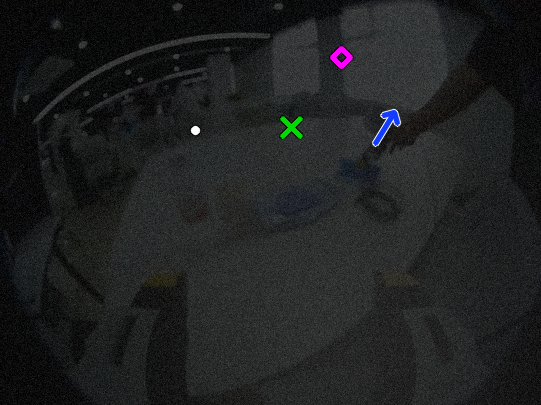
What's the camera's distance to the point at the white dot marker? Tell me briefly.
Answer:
Depth: 2.09 metres.
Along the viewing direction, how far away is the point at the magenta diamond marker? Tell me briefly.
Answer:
2.18 metres.
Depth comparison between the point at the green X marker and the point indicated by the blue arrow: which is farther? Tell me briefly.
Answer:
Farther: the point at the green X marker
